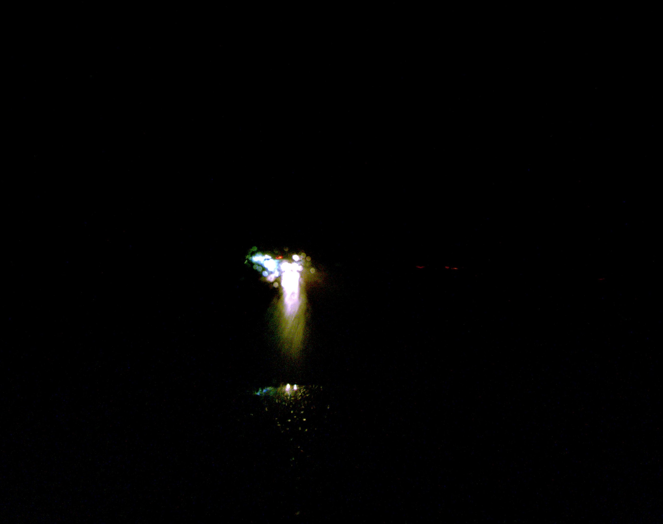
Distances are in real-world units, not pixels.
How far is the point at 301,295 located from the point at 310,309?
13.0 feet

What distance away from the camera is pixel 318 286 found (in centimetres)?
1528

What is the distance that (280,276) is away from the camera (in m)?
25.1

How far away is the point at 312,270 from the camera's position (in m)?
35.1

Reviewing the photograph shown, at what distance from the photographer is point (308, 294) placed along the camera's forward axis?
12201mm

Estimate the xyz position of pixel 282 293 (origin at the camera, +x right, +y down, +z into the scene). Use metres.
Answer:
(-2.75, 1.59, 12.80)

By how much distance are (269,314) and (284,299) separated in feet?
9.31

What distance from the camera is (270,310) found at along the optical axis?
844 centimetres

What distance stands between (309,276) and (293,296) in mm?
12043

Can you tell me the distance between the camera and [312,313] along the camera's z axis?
7.59 m

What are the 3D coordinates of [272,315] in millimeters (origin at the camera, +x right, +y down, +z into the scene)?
(-1984, 1672, 7642)

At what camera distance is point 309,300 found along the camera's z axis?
10174mm

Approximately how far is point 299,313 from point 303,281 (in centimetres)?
1192

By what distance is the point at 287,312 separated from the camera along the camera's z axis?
26.3ft

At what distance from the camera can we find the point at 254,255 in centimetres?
3185

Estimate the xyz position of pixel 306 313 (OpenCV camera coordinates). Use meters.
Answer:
(-0.89, 1.62, 7.76)
